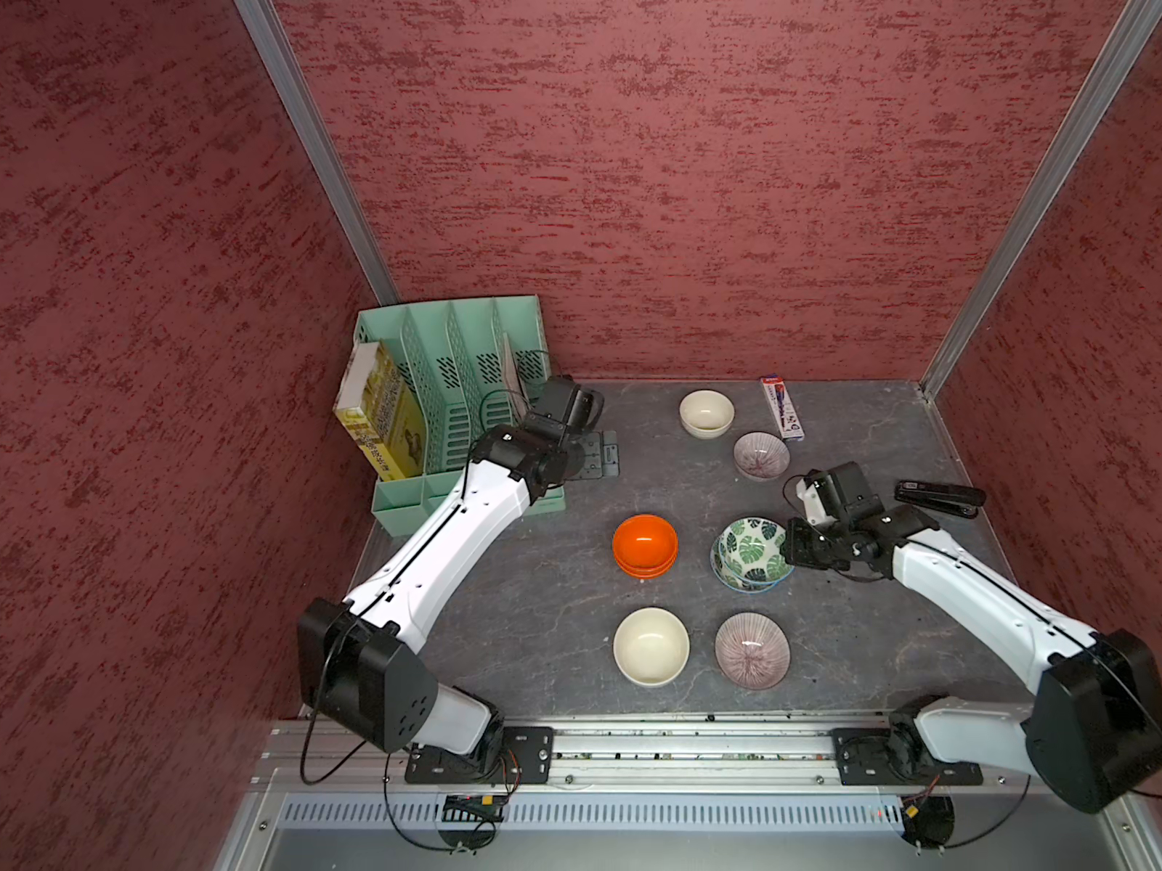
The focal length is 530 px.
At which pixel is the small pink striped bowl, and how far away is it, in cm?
(757, 456), 108.4 cm
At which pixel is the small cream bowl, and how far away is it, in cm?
(705, 413), 112.9 cm
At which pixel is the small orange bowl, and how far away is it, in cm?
(644, 545), 95.4 cm
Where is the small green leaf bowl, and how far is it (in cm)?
(748, 556), 87.9 cm
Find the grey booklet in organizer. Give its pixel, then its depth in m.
(519, 401), 1.043 m
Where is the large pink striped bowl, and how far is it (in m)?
(752, 648), 0.839 m
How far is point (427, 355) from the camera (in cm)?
106.5
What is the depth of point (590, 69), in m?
0.77
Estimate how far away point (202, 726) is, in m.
0.65
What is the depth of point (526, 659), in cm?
83.9
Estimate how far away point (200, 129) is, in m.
0.64
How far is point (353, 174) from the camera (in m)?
0.90
